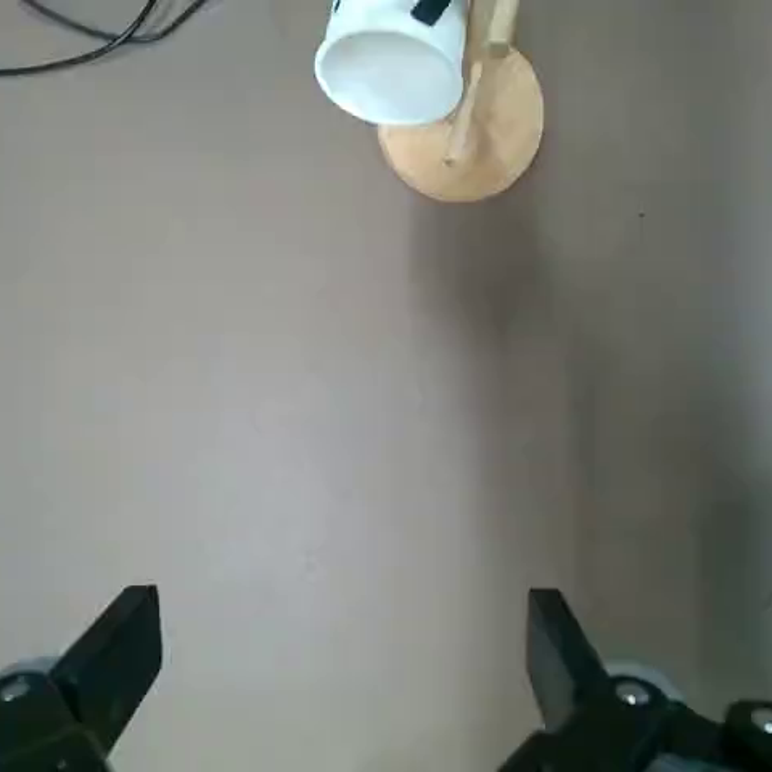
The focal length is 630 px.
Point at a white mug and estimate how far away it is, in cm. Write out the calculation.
Location: (390, 55)
Endpoints: (316, 62), (462, 62)
Size in pixels = 462 - 316 = 146 px
True size ≈ 8.8 cm
Depth = focal length * true size / size in pixels = 630 * 8.8 / 146 = 38.0 cm
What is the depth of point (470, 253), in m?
0.581
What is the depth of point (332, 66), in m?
0.380
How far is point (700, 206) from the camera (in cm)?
57.5
